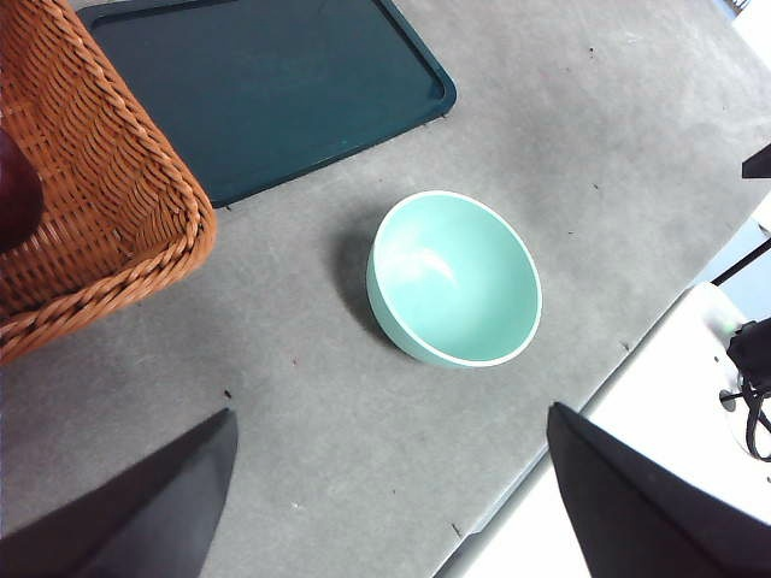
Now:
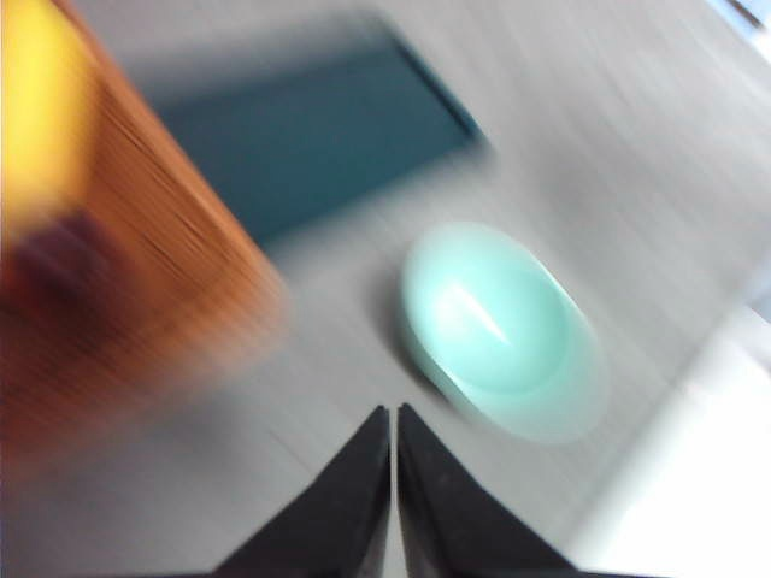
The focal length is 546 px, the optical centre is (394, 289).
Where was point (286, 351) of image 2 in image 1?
[236, 300]
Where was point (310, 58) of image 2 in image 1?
out of view
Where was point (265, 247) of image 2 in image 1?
[219, 189]
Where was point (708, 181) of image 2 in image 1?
[680, 157]
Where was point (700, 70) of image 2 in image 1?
[680, 45]
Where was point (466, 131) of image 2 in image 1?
[441, 85]
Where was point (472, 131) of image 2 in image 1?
[447, 86]
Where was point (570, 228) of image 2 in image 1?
[541, 193]
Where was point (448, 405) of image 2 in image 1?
[406, 365]
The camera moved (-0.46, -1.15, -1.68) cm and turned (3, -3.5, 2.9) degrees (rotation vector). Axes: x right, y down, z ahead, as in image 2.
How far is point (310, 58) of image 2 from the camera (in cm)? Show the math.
In image 1: out of view, so can't triangulate
Depth ≈ 48.9 cm
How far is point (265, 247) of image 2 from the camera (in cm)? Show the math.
In image 1: (219, 189)
Lens distortion: small
Without the rotation = (219, 189) rotated by (-3, 3.5, -2.9) degrees = (252, 228)
Parallax in y = 228 - 247 = -19 px
Pixels from centre = 228 - 289 = -61 px
Depth = (focal length × move down - pixels from centre × move ahead) / parallax = (546 × (-1.15) - (-61) × (-1.68)) / (-19) = (-627.9 - 102.48) / (-19) = -730.38 / (-19) = 38.4 cm
